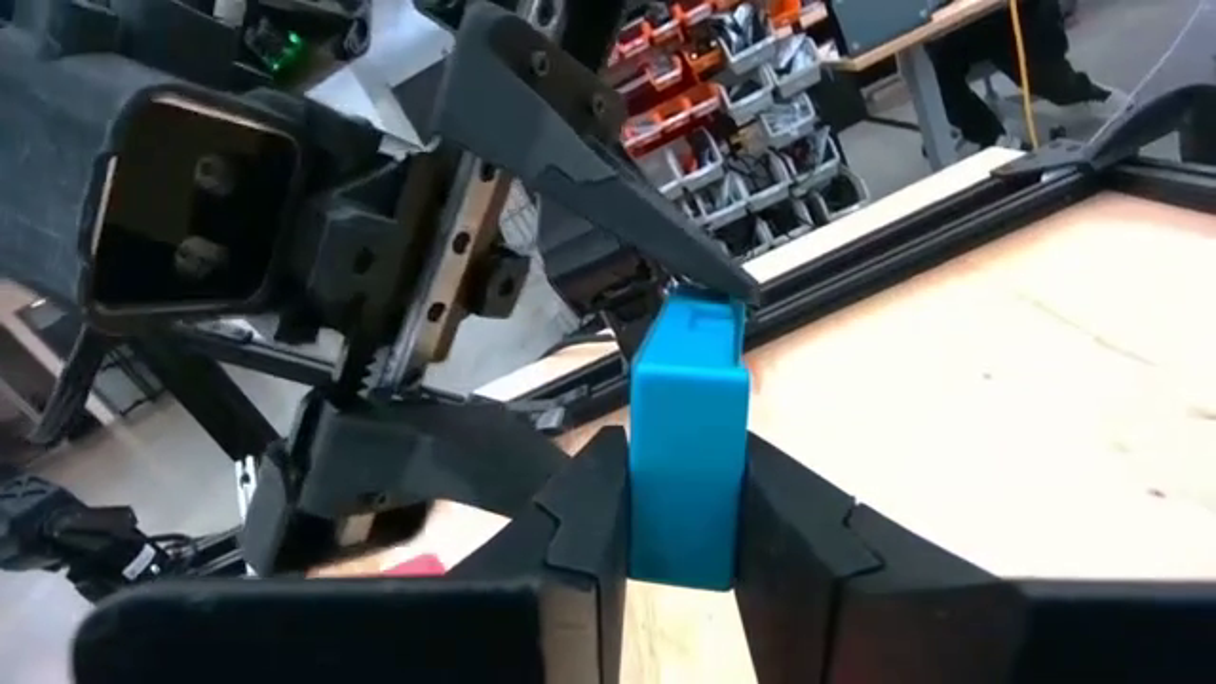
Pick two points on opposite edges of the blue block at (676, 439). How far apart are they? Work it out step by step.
Real size ≈ 1.5 cm
Opposite edges: (631, 438), (745, 441)
Size in pixels = √((745 - 631)² + (441 - 438)²) = 114 px
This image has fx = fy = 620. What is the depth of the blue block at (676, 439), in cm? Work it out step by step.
Depth = focal length · real size / size in pixels = 620 · 1.5 / 114 = 8.2 cm
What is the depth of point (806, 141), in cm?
197.0
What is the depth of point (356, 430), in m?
0.143
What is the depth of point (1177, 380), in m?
0.284
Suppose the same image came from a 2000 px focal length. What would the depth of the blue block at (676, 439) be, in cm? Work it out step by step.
Depth = focal length · real size / size in pixels = 2000 · 1.5 / 114 = 26.3 cm
